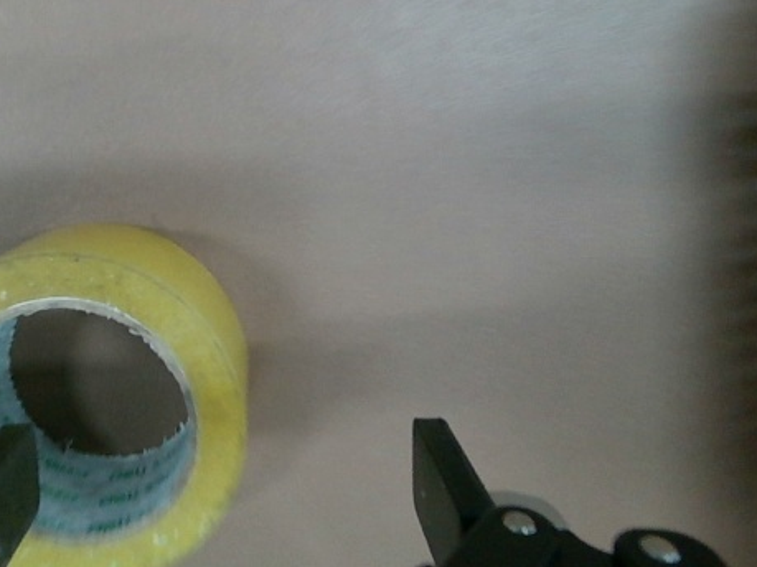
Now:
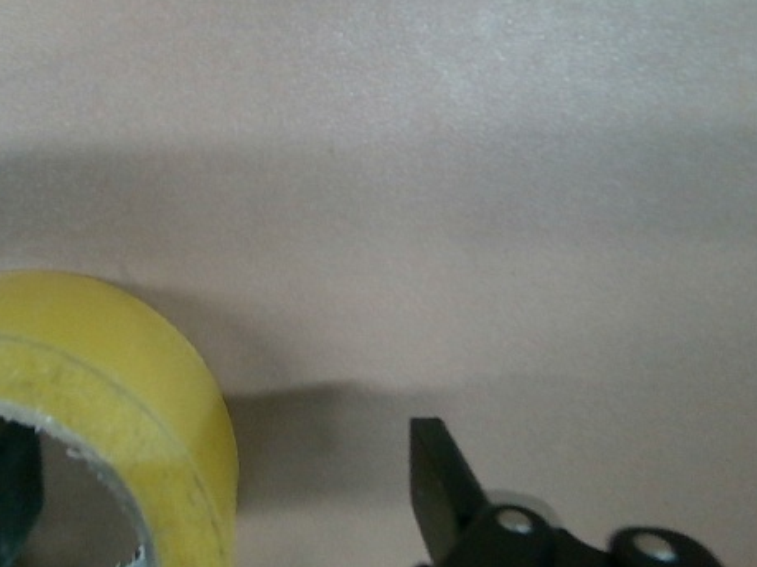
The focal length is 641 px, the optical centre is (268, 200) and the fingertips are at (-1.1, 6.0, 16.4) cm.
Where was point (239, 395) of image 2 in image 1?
[244, 303]
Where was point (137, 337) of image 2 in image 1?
[169, 259]
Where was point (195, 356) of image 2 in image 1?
[210, 276]
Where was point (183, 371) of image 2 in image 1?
[201, 280]
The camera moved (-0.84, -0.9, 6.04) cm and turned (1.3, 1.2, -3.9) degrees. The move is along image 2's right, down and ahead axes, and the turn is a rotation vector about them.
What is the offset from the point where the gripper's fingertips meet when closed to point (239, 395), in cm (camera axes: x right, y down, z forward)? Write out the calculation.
Match in image 1: (244, 303)
Lens distortion: small
Corrected for the turn = (244, 303) rotated by (-1.3, -1.2, 3.9) degrees = (223, 316)
Parallax in y = 316 - 395 = -79 px
Pixels from centre = 316 - 200 = 116 px
Depth = (focal length × move down - pixels from centre × move ahead) / parallax = (641 × (-0.9) - 116 × 6.04) / (-79) = (-576.9 - 700.64) / (-79) = -1277.54 / (-79) = 16.2 cm
Right of the camera = (x - centre x) × depth / focal length = (239 - 268) × 16.2 / 641 = -0.7 cm
Down from the camera = (y - centre y) × depth / focal length = (395 - 200) × 16.2 / 641 = 4.9 cm
From the fingertips = (right, down, depth) - fingertips = (-0.7, 4.9, 16.2) - (-1.1, 6.0, 16.4) = (0.4, -1.1, -0.2) cm
Is that point where the fingertips would close? maybe
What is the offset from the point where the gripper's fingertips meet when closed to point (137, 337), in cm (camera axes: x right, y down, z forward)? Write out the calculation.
Match in image 1: (169, 259)
Lens distortion: small
Corrected for the turn = (169, 259) rotated by (-1.3, -1.2, 3.9) degrees = (151, 267)
Parallax in y = 267 - 337 = -70 px
Pixels from centre = 267 - 200 = 67 px
Depth = (focal length × move down - pixels from centre × move ahead) / parallax = (641 × (-0.9) - 67 × 6.04) / (-70) = (-576.9 - 404.68) / (-70) = -981.58 / (-70) = 14.0 cm
Right of the camera = (x - centre x) × depth / focal length = (137 - 268) × 14.0 / 641 = -2.9 cm
Down from the camera = (y - centre y) × depth / focal length = (337 - 200) × 14.0 / 641 = 3.0 cm
From the fingertips = (right, down, depth) - fingertips = (-2.9, 3.0, 14.0) - (-1.1, 6.0, 16.4) = (-1.8, -3.0, -2.4) cm
Is that point where the fingertips would close? no
